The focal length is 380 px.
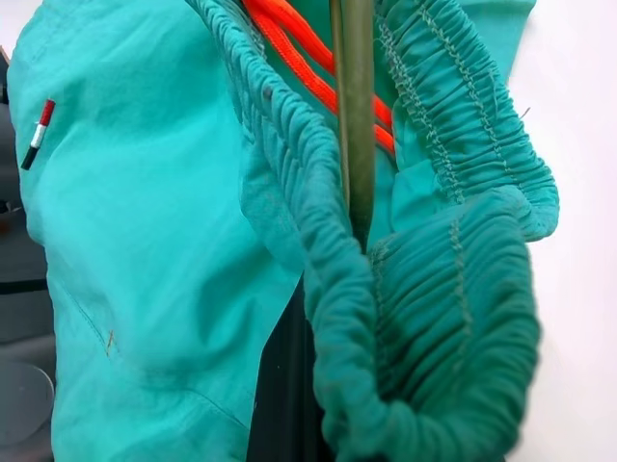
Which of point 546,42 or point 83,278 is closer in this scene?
point 83,278

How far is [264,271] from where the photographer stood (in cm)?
12.3

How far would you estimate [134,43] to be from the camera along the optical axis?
0.155 metres

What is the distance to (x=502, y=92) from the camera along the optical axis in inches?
4.44

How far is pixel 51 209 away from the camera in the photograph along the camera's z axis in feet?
0.468

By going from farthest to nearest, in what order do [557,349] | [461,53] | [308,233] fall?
1. [557,349]
2. [461,53]
3. [308,233]

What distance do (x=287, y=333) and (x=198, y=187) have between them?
0.087 m

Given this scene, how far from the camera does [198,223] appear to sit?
13.1 cm

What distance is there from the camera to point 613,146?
8.27 inches

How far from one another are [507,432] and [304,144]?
60 mm

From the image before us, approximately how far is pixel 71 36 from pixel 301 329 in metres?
0.171

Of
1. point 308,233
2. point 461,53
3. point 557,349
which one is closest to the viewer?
point 308,233

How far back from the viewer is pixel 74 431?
0.420 feet

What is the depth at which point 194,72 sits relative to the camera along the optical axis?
0.153m

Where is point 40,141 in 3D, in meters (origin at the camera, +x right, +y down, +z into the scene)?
(-0.108, -0.037, 0.154)

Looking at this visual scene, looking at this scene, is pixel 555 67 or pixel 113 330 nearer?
pixel 113 330

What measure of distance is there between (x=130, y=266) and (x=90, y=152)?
56 mm

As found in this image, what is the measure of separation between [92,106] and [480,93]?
146mm

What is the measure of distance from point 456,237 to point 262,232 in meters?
0.055

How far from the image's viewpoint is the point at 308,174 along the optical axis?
6.5cm

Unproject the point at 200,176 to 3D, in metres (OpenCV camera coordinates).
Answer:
(-0.038, -0.020, 0.141)

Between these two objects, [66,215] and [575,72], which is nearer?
[66,215]

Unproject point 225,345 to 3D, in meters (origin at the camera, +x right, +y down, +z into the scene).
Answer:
(-0.024, 0.035, 0.117)
